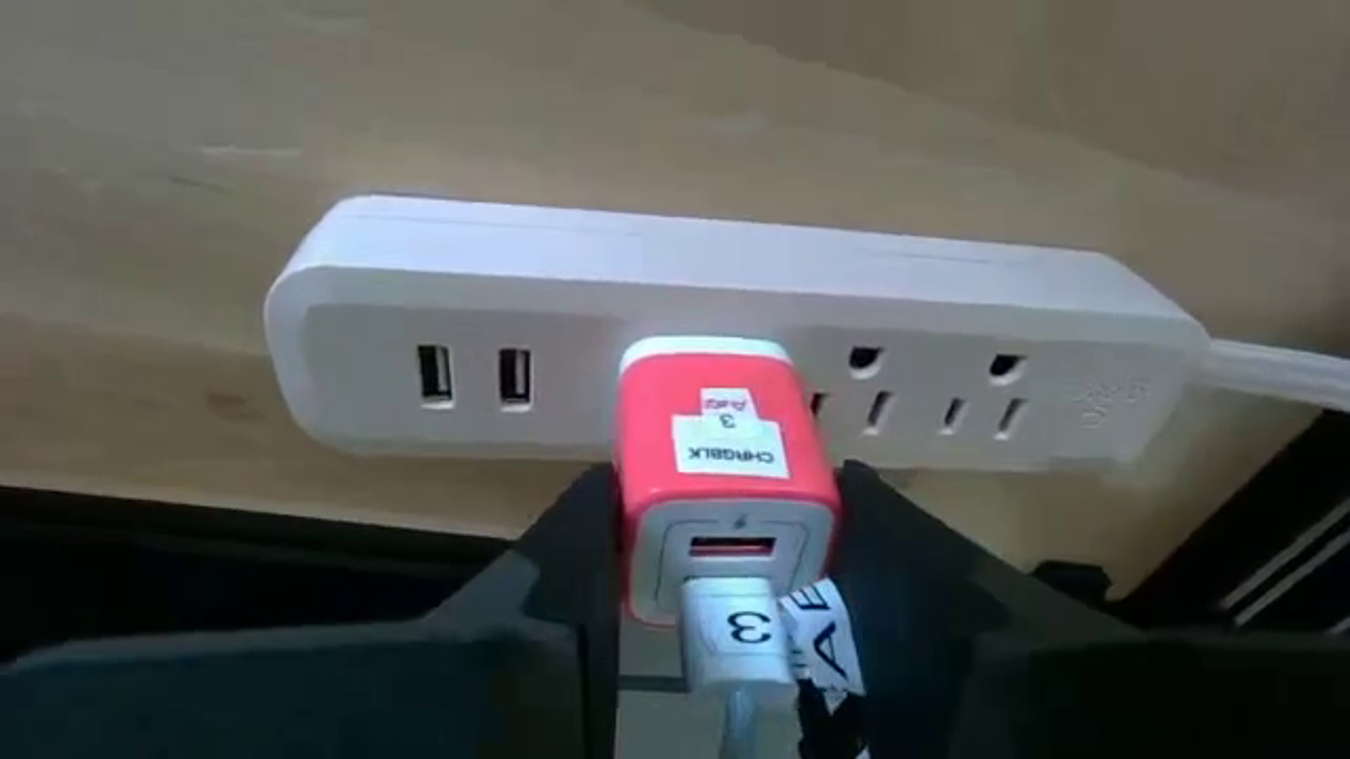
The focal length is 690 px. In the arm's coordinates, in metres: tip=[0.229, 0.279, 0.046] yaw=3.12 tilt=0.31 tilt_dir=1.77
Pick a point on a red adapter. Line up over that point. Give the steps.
Red adapter: at (720, 483)
Going straight down, the gripper lands at: (742, 498)
Offset right in the picture: about -0.006 m
Offset up in the picture: about 0.018 m
Picture right, in the arm's axes = (cos(yaw), sin(yaw)) = (cos(3.12), sin(3.12)) = (-1.000, 0.022)
Picture up, in the arm's axes = (-sin(yaw), cos(yaw)) = (-0.022, -1.000)
Move = offset right * picture right + offset up * picture up = -0.006 * (-1.000, 0.022) + 0.018 * (-0.022, -1.000) = (0.006, -0.018) m
Goal = tip + move = (0.229, 0.279) + (0.006, -0.018) = (0.235, 0.261) m
Length of the move = sqrt(0.006^2 + (-0.018)^2) = 0.019 m
Lined up before moving (within 0.02 m)? 0.019 < 0.02, so yes
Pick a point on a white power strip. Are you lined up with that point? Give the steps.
White power strip: at (422, 317)
Going straight down, the gripper lands at: (742, 498)
Offset right in the picture: about -0.049 m
Offset up in the picture: about 0.025 m
Picture right, in the arm's axes = (cos(yaw), sin(yaw)) = (cos(3.12), sin(3.12)) = (-1.000, 0.022)
Picture up, in the arm's axes = (-sin(yaw), cos(yaw)) = (-0.022, -1.000)
Move = offset right * picture right + offset up * picture up = -0.049 * (-1.000, 0.022) + 0.025 * (-0.022, -1.000) = (0.048, -0.026) m
Goal = tip + move = (0.229, 0.279) + (0.048, -0.026) = (0.277, 0.253) m
Length of the move = sqrt(0.048^2 + (-0.026)^2) = 0.055 m
Lined up (within 0.02 m)? 0.055 >= 0.02, so no
